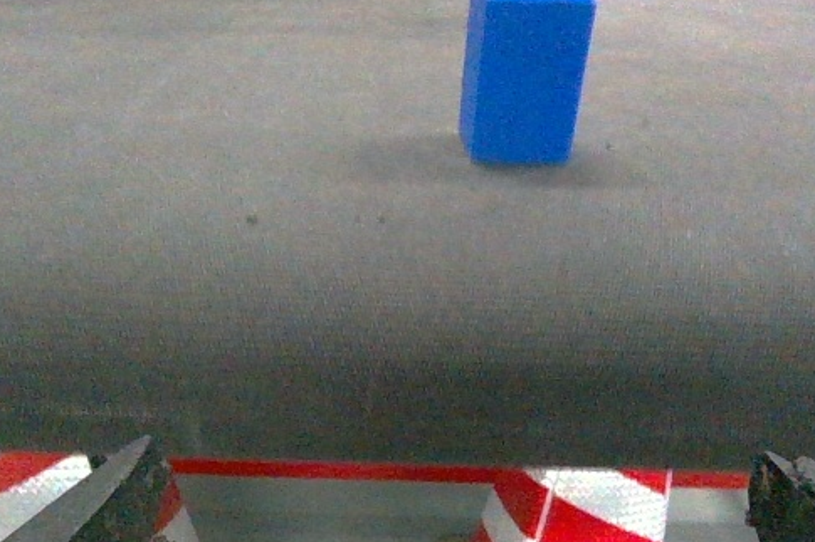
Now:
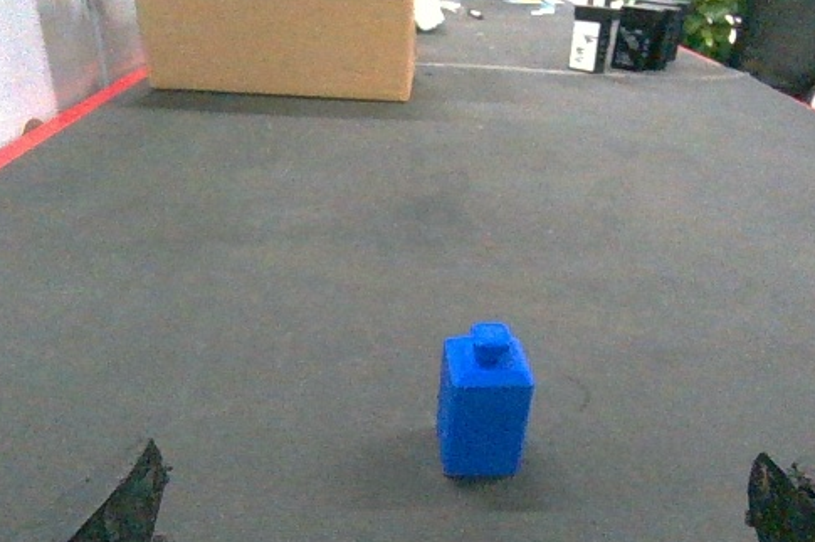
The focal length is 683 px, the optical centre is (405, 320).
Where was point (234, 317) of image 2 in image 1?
[208, 69]
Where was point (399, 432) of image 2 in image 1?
[410, 132]
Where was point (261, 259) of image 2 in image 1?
[243, 41]
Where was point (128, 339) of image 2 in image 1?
[76, 77]
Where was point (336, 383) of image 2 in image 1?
[331, 105]
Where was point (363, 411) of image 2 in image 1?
[365, 120]
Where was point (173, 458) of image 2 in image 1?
[118, 144]
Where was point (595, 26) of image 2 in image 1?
out of view
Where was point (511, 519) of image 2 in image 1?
[563, 190]
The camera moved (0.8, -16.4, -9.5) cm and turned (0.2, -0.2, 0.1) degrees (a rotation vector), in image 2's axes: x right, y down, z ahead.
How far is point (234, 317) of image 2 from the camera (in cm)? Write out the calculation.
Match in image 1: (208, 69)
Lens distortion: small
With the camera's turn undone = (208, 69) rotated by (-0.2, 0.2, -0.1) degrees = (210, 72)
Parallax in y = 72 - 317 = -245 px
Pixels from centre = 72 - 320 = -248 px
Depth = (focal length × move down - pixels from centre × move ahead) / parallax = (683 × (-16.4) - (-248) × (-9.5)) / (-245) = (-11201.2 - 2356) / (-245) = -13557.2 / (-245) = 55.3 cm
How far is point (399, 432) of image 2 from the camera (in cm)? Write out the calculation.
Match in image 1: (410, 132)
Lens distortion: small
With the camera's turn undone = (410, 132) rotated by (-0.2, 0.2, -0.1) degrees = (412, 135)
Parallax in y = 135 - 432 = -297 px
Pixels from centre = 135 - 320 = -185 px
Depth = (focal length × move down - pixels from centre × move ahead) / parallax = (683 × (-16.4) - (-185) × (-9.5)) / (-297) = (-11201.2 - 1757.5) / (-297) = -12958.7 / (-297) = 43.6 cm
